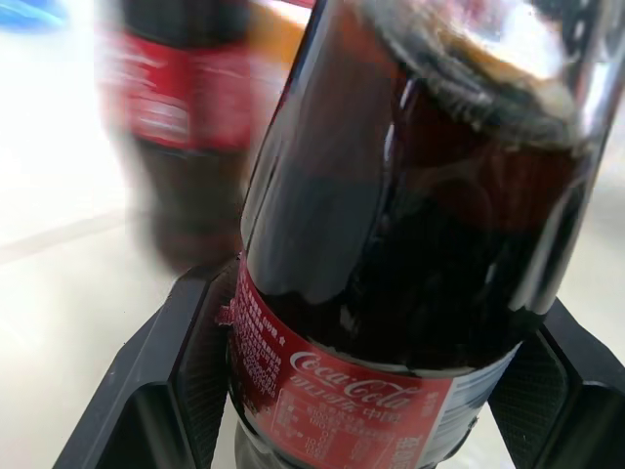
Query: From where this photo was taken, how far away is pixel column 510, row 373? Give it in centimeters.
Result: about 7 cm
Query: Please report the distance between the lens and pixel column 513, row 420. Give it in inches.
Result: about 3 in
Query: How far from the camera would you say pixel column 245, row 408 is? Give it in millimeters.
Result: about 66 mm
